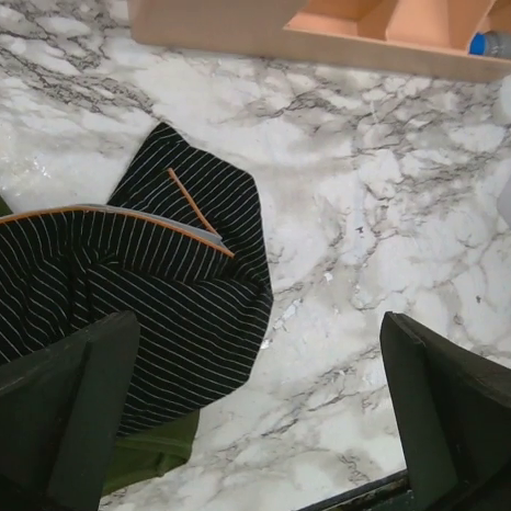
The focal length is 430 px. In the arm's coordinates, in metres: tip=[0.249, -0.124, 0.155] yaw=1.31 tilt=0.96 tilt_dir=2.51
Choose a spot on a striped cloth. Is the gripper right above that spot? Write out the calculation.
Striped cloth: at (14, 282)
Where the gripper would land: (184, 303)
Error right in the picture ≈ -0.080 m
Error up in the picture ≈ 0.013 m
Picture right, in the arm's axes = (cos(yaw), sin(yaw)) = (cos(1.31), sin(1.31)) = (0.258, 0.966)
Picture up, in the arm's axes = (-sin(yaw), cos(yaw)) = (-0.966, 0.258)
Move = error right × picture right + error up × picture up = -0.080 × (0.258, 0.966) + 0.013 × (-0.966, 0.258) = (-0.033, -0.074) m
Goal = tip + move = (0.249, -0.124) + (-0.033, -0.074) = (0.216, -0.198) m
Length of the move = √((-0.033)² + (-0.074)²) = 0.081 m
Lined up (within 0.02 m)? 0.081 ≥ 0.02, so no
